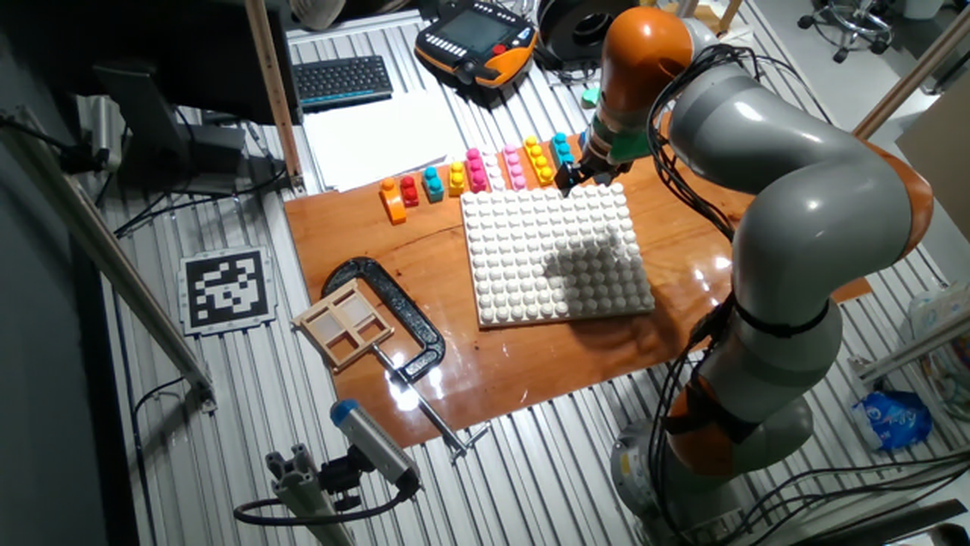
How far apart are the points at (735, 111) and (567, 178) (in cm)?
44.4
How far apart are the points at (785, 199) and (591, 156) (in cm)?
51.8
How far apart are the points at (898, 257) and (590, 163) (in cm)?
57.9
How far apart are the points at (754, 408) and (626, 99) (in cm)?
47.1
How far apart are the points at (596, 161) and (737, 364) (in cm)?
46.3
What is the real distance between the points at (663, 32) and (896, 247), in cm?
42.0
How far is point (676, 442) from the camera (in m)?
0.967
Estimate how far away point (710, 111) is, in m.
0.838
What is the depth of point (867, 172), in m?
0.713
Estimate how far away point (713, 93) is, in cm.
84.7
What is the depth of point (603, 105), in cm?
107.5
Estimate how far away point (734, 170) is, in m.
0.833
